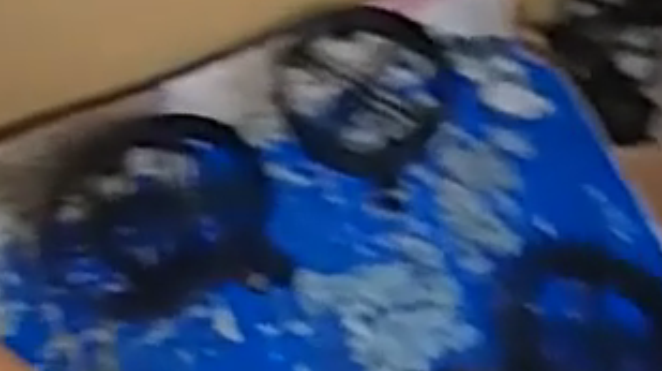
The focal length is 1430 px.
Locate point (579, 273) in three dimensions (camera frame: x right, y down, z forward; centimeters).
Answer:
(13.3, 4.8, 79.0)

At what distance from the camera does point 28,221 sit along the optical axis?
0.78 meters

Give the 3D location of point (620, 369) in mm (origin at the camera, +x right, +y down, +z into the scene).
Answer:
(151, 97, 773)

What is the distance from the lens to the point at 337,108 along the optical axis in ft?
2.75

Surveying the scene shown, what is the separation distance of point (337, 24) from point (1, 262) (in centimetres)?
25.1

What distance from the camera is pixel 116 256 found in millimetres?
774

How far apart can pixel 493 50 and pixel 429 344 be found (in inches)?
7.50

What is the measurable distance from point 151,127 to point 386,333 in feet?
0.57

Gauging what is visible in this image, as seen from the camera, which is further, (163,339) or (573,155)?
(573,155)

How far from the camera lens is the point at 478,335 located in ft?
2.56

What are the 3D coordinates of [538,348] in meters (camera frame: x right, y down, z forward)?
(0.108, 0.086, 0.767)

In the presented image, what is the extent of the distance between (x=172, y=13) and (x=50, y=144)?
12.8 centimetres

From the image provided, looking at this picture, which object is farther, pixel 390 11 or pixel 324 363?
pixel 390 11

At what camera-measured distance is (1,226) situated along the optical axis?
777 mm

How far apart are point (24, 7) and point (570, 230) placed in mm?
346

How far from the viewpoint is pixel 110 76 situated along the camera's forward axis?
2.873 feet

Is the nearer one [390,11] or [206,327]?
[206,327]

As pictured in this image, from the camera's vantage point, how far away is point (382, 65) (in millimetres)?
851

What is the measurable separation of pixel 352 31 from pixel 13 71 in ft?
0.68

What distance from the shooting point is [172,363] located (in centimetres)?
75.3

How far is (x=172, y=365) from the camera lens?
75.2 cm
